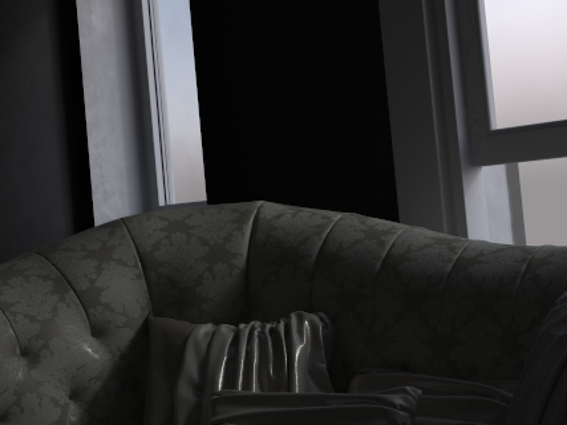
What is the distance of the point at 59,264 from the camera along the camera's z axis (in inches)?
127

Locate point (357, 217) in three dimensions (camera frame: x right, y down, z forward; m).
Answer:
(0.21, 0.01, 3.34)

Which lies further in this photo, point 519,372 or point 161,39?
point 161,39

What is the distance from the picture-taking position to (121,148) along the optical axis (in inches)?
212

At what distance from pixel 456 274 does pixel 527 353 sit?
32cm

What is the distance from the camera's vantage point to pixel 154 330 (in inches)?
125

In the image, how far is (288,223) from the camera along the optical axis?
3.34 metres

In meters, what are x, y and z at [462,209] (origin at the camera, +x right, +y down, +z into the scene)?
(0.53, -0.01, 3.58)

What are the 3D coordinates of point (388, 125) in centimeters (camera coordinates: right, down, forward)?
(34, -29, 392)

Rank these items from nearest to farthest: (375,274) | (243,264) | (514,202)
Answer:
(375,274) < (243,264) < (514,202)

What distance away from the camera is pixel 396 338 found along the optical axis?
2979mm

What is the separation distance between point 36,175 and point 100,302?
213cm

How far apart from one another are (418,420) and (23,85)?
307 cm

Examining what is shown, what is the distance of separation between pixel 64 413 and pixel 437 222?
4.17ft

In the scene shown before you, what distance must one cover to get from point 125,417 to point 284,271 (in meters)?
0.58

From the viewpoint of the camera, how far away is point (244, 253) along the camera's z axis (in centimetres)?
331

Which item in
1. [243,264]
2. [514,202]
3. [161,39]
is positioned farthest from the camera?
[161,39]

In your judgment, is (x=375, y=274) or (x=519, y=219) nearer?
(x=375, y=274)

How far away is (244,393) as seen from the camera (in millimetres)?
2794

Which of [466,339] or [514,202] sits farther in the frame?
[514,202]

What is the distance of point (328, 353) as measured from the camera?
10.1ft

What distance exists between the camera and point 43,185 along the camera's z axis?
5213 millimetres

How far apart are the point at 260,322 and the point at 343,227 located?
1.13 feet
